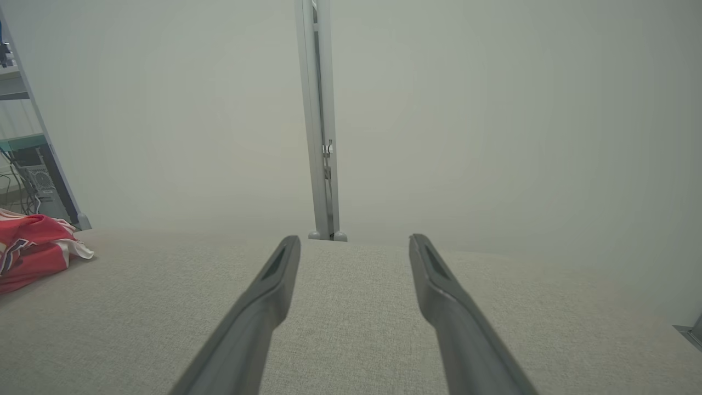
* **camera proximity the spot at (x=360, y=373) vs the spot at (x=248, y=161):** the spot at (x=360, y=373)
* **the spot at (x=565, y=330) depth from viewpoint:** 264 millimeters
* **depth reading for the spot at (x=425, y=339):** 251 millimeters
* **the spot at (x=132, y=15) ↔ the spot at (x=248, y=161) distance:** 439 millimeters
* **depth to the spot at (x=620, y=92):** 480 millimeters
